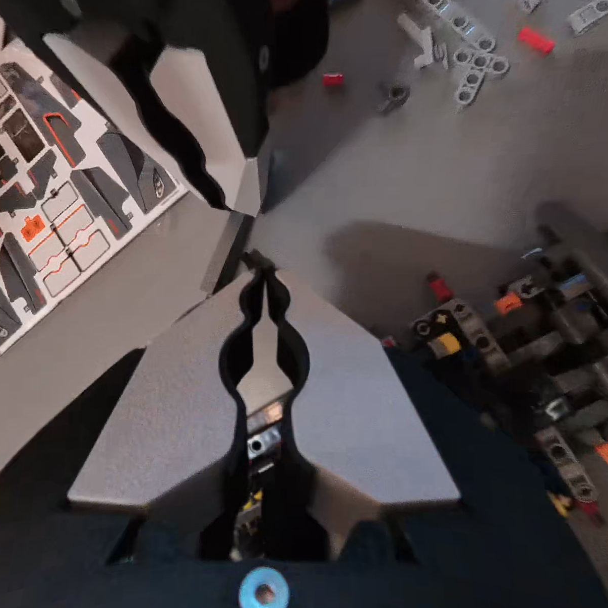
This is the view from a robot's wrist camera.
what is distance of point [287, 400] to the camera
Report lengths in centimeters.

19.8 cm

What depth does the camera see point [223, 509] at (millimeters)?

72 mm

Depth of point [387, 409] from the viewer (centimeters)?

8.1 cm

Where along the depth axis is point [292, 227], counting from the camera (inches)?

8.2 in

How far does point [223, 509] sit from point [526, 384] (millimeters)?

130 mm

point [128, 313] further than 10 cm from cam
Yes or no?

Yes

